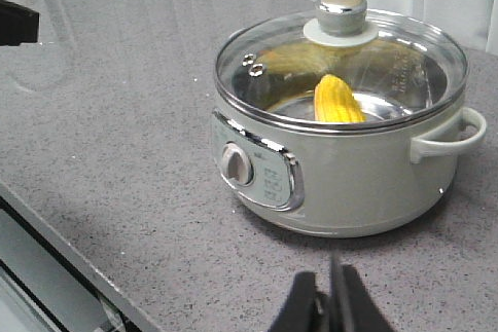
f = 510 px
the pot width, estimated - 0.241 m.
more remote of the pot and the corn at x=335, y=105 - The corn.
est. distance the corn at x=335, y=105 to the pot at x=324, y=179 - 0.118 m.
